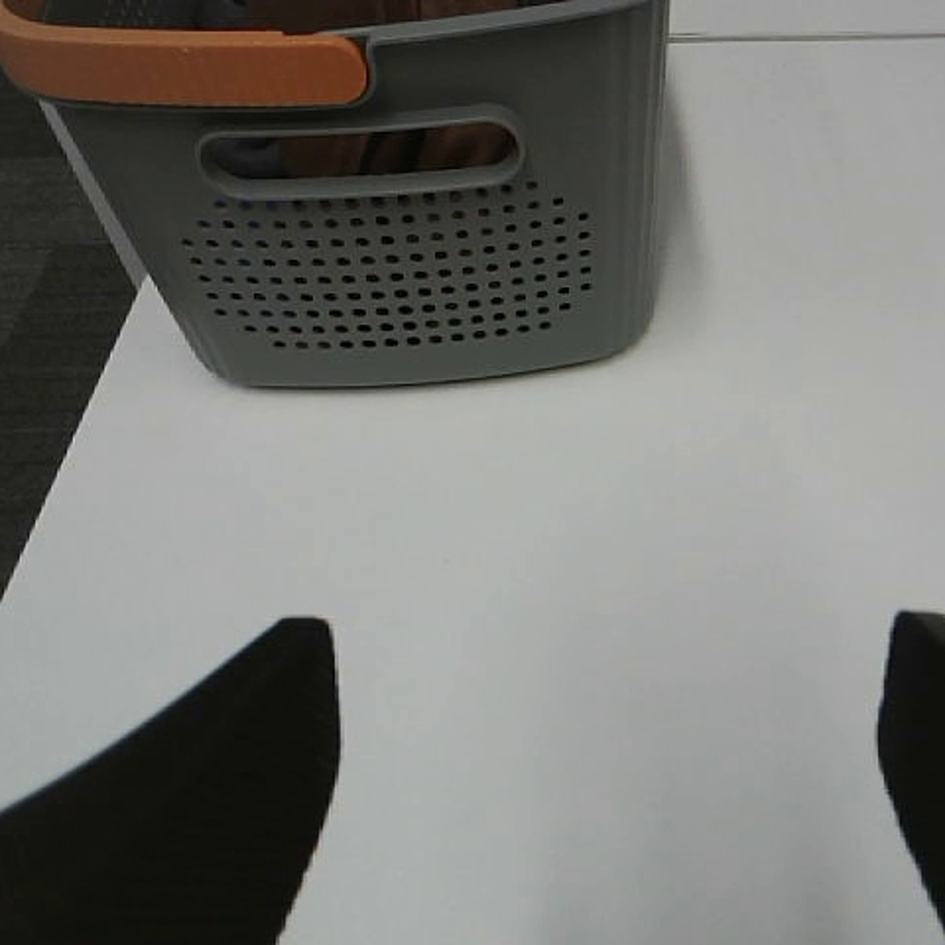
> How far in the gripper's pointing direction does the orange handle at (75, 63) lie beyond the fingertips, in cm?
25.2 centimeters
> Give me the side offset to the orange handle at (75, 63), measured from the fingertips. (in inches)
left by 6.9 inches
